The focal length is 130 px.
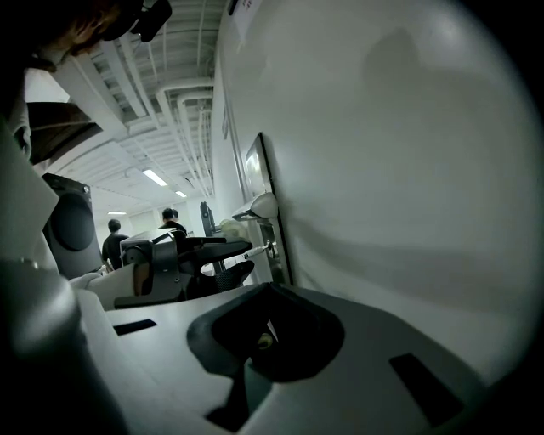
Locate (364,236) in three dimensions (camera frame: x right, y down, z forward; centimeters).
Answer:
(7.4, 1.3, 8.9)

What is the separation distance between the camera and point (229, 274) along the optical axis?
7.00 inches

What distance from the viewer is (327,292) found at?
0.14 meters

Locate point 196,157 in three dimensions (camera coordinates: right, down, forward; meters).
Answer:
(-1.358, -1.137, 2.016)

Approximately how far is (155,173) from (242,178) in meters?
2.95

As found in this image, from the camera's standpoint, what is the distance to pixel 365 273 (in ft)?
0.30

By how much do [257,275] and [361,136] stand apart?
0.69m

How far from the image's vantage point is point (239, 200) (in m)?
0.61

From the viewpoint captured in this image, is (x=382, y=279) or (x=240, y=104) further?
(x=240, y=104)

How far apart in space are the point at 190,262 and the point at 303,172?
176 mm

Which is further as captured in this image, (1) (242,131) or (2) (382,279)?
(1) (242,131)

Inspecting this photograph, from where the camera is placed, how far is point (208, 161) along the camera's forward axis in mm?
2321

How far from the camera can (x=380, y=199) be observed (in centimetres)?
7.2

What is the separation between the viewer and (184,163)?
8.187 feet

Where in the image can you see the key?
(257, 248)

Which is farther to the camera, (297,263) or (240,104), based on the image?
(240,104)

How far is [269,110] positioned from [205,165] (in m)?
2.83

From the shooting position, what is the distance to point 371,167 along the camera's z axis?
7.2 cm
